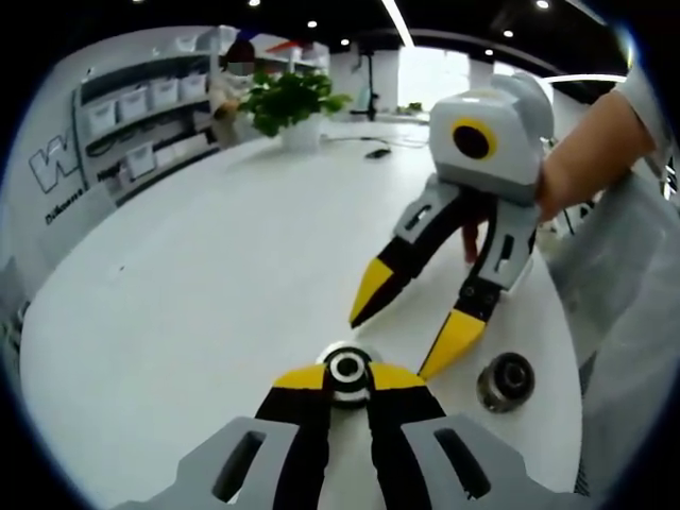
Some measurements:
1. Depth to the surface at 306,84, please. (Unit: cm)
53.0 centimetres
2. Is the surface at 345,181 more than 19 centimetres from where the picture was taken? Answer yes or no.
Yes
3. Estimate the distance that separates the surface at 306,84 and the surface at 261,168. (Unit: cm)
31.4 centimetres
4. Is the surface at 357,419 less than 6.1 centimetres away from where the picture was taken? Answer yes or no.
No
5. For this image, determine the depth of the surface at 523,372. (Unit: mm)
100 millimetres
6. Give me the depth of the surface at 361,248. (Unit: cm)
24.1 centimetres
